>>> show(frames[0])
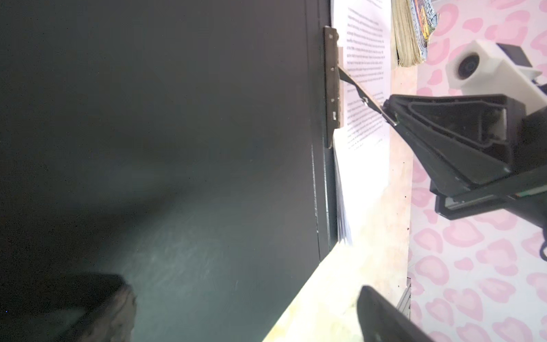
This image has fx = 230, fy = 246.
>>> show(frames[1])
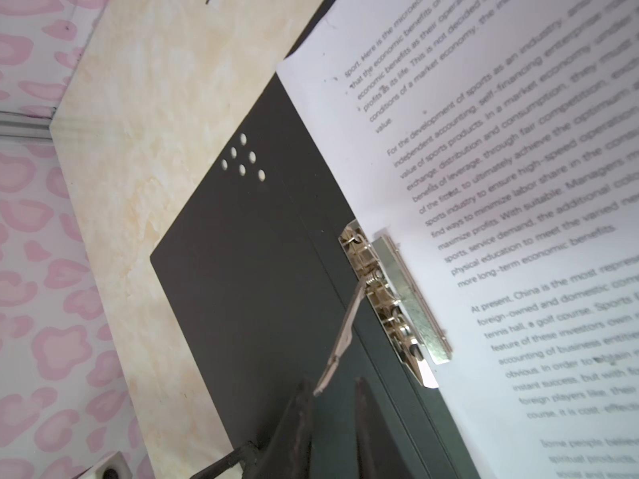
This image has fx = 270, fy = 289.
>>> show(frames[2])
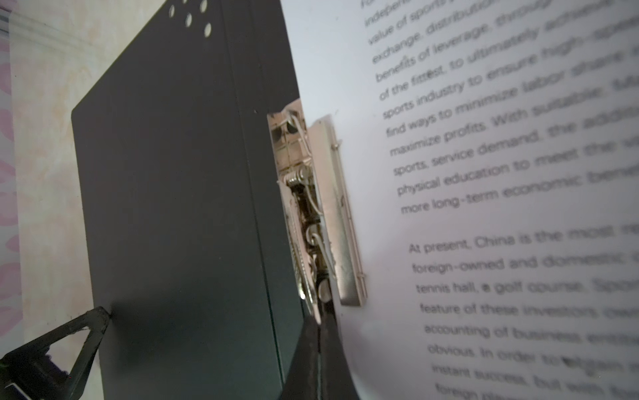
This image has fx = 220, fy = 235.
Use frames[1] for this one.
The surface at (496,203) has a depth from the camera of 11.6 cm.
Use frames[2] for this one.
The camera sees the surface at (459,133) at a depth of 7.1 cm.
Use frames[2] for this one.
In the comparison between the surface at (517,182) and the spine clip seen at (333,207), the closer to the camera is the surface at (517,182).
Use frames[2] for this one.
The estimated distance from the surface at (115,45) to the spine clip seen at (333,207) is 24.0 cm.
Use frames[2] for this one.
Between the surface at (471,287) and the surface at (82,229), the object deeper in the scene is the surface at (82,229).
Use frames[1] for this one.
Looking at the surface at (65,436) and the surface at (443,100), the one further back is the surface at (65,436).
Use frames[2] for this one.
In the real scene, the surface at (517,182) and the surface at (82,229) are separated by 35.3 cm, point to point.
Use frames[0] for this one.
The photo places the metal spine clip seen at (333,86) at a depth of 22.7 cm.
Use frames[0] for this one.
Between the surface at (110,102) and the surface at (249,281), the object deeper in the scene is the surface at (249,281).
